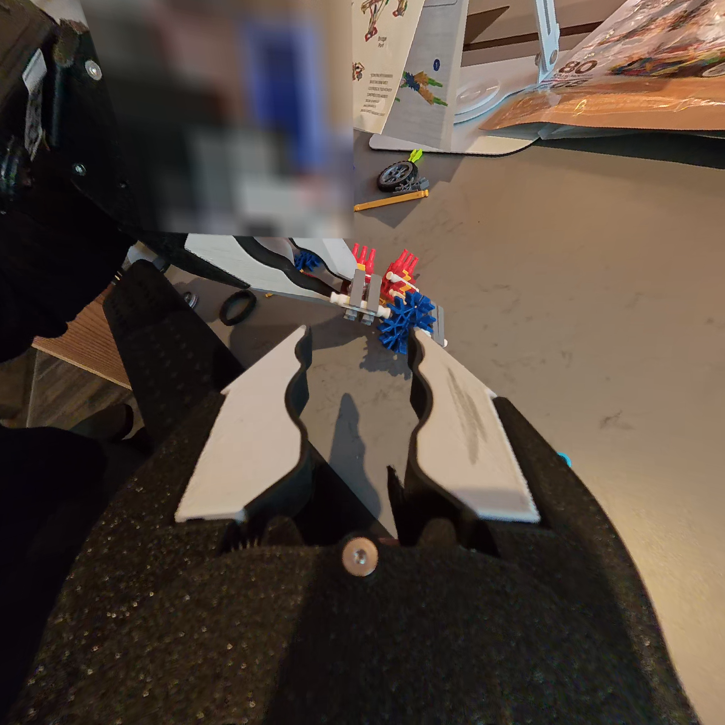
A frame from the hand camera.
From the camera, how far is the surface at [324, 328]? Answer: Approximately 26.8 cm
depth of the surface at [101, 485] Answer: Approximately 22.3 cm
How far away from the viewer does the surface at [497, 83] sit? Answer: Approximately 33.3 cm
How far does the camera sit from the surface at [224, 455]? Answer: Approximately 7.3 cm
Based on this photo, what's the distance between the surface at [101, 485] and the surface at [567, 503]? Answer: Approximately 29.0 cm
Find the depth of the surface at [13, 485]. Answer: Approximately 19.5 cm
